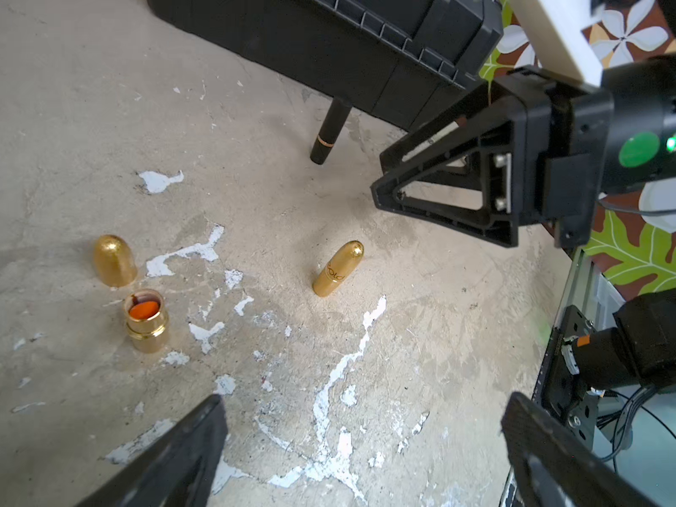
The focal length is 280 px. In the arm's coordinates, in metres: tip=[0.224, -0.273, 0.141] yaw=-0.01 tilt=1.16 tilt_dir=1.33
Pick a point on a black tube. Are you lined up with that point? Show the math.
Black tube: at (339, 108)
Where the gripper would land if lowered straight down: (276, 439)
Offset right in the picture: about -0.005 m, after correcting for the viewing angle (in raw pixels, the point is right of the landing spot)
Offset up in the picture: about 0.259 m
Picture right, in the arm's axes = (cos(yaw), sin(yaw)) = (cos(-0.01), sin(-0.01)) = (1.000, -0.010)
Picture up, in the arm's axes = (-sin(yaw), cos(yaw)) = (0.010, 1.000)
Move = offset right * picture right + offset up * picture up = -0.005 * (1.000, -0.010) + 0.259 * (0.010, 1.000) = (-0.002, 0.259) m
Target = tip + move = (0.224, -0.273) + (-0.002, 0.259) = (0.222, -0.014) m
Distance to move = sqrt((-0.002)^2 + 0.259^2) = 0.259 m
Lined up (within 0.02 m)? 0.259 >= 0.02, so no
